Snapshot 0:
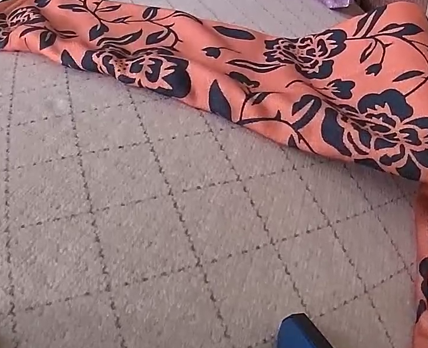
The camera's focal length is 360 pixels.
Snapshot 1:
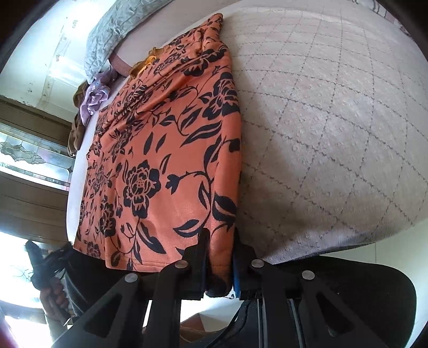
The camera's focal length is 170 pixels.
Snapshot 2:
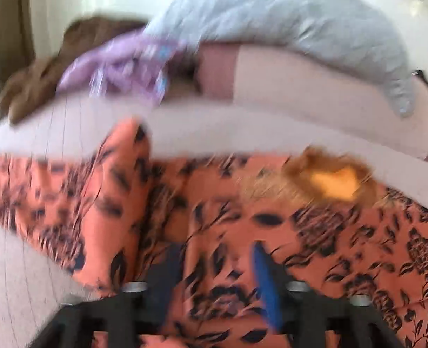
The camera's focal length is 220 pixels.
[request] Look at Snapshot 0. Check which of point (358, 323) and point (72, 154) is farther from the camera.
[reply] Point (72, 154)
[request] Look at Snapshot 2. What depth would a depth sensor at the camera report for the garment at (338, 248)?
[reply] 19.0 centimeters
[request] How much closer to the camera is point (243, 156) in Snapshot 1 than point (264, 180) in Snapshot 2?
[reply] 11.9 centimeters
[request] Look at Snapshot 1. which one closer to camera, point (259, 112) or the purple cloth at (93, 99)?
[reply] Point (259, 112)
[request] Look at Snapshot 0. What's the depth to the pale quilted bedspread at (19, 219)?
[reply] 13.2 centimeters
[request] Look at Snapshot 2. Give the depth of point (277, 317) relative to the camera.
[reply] 6.3 centimeters
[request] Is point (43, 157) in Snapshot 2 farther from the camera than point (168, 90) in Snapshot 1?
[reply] Yes
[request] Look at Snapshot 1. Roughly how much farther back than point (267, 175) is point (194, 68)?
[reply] 6.9 centimeters
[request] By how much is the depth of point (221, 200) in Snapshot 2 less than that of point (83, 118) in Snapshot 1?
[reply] 38.7 centimeters
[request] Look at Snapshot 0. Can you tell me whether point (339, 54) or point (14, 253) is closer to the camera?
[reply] Point (14, 253)
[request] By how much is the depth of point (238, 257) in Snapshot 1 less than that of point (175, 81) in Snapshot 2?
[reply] 41.3 centimeters
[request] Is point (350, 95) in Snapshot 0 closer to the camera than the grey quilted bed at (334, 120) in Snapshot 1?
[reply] No
